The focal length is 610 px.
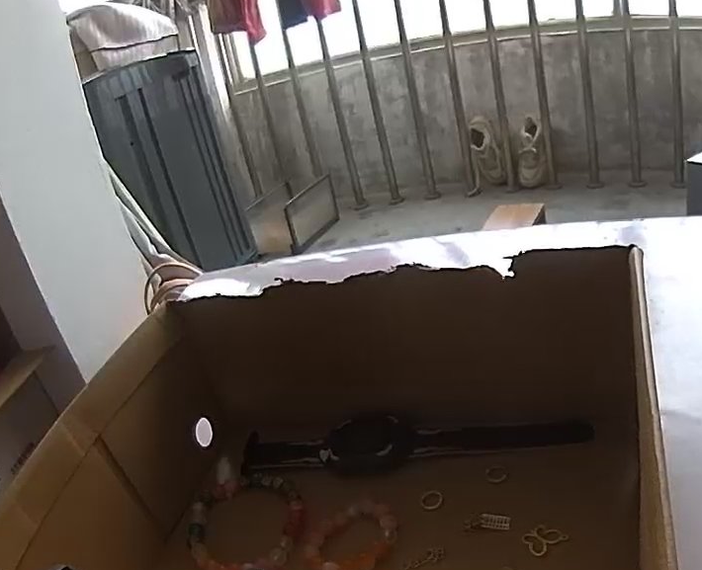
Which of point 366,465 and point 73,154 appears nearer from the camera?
point 366,465

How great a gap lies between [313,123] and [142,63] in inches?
38.45

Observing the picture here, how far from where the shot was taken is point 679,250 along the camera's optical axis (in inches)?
19.49

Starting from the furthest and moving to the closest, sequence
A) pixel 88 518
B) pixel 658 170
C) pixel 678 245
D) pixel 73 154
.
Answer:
pixel 658 170
pixel 73 154
pixel 678 245
pixel 88 518

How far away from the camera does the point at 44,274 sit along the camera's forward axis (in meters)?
1.145

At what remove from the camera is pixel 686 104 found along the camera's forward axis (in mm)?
1773

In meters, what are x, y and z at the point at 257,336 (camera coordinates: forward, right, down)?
(0.393, -0.061, 0.031)

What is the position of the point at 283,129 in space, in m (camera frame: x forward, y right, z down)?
(2.434, -0.299, -0.632)

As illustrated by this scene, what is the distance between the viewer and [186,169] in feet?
5.361

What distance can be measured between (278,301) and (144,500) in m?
0.151

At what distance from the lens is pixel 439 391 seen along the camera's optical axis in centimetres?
36.5

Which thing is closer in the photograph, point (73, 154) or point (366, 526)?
point (366, 526)

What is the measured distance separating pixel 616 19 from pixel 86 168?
160.5 cm

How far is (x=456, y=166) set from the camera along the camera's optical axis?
7.339 ft

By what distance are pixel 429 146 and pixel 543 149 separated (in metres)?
0.422

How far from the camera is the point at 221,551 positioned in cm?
34.2

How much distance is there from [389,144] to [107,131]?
3.859 ft

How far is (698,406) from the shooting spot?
0.320 m

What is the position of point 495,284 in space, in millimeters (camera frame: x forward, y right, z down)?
(321, 77, -1)

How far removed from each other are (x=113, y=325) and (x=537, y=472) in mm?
1182

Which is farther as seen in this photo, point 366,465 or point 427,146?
point 427,146

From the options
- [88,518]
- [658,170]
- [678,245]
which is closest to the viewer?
[88,518]

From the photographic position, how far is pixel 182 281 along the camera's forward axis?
144.9 centimetres
